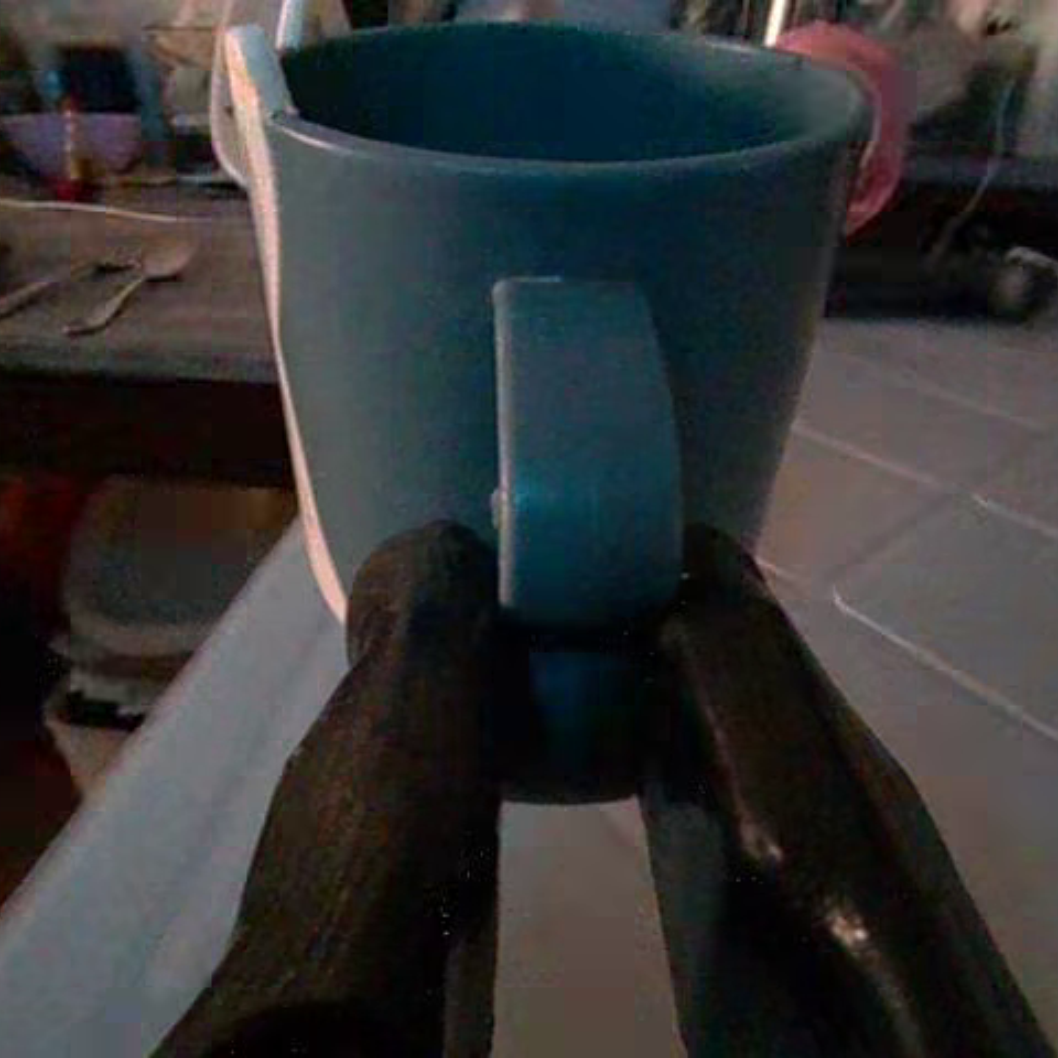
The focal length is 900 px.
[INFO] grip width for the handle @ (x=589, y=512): 1.5 centimetres
